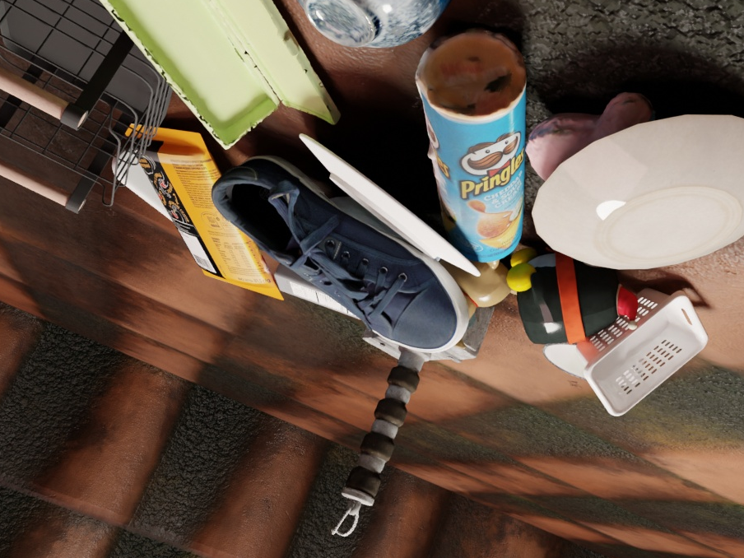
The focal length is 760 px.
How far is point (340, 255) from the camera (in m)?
0.69
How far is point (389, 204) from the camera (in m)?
0.70
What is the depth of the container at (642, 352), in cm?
76.8
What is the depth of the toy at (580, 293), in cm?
74.8
